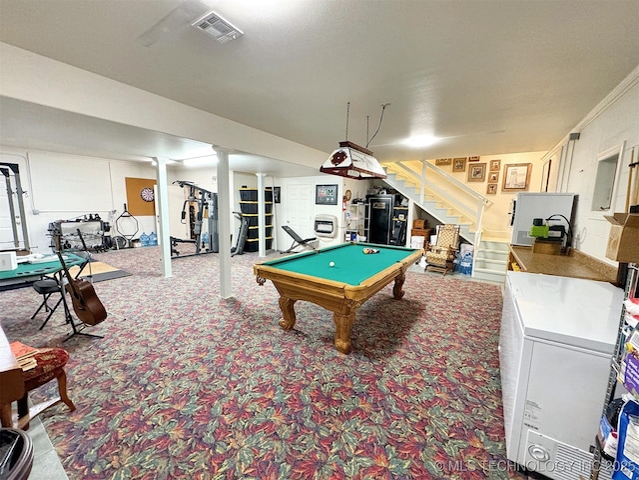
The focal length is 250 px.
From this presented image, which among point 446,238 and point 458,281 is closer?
point 458,281

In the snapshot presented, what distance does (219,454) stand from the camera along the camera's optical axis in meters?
1.59

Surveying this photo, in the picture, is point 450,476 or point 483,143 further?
point 483,143

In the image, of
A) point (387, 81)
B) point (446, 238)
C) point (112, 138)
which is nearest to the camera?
point (387, 81)

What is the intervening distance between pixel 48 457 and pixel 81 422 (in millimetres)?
259

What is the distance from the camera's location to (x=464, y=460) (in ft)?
5.13

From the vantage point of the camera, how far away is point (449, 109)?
319 cm

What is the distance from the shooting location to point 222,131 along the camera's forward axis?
3729 millimetres

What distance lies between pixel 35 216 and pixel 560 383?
10.2 m

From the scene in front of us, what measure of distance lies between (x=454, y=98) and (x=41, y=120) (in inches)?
191

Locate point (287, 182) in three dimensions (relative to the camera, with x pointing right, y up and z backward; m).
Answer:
(-1.03, 1.83, -8.11)

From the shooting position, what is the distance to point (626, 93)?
2.39 metres

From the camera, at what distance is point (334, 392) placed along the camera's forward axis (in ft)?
6.97

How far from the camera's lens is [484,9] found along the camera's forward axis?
5.17ft

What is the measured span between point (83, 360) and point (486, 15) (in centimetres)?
433

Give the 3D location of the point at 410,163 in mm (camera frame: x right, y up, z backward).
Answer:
(2786, 2330, -7770)

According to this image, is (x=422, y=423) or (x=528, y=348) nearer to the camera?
(x=528, y=348)

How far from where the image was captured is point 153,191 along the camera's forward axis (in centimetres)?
877

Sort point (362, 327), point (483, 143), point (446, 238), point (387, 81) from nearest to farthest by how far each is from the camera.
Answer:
point (387, 81) < point (362, 327) < point (483, 143) < point (446, 238)

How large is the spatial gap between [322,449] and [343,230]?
19.2 ft

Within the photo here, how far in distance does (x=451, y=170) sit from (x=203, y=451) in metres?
8.01

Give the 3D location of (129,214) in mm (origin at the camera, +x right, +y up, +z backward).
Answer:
(-6195, 829, -8297)

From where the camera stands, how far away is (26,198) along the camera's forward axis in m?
6.42
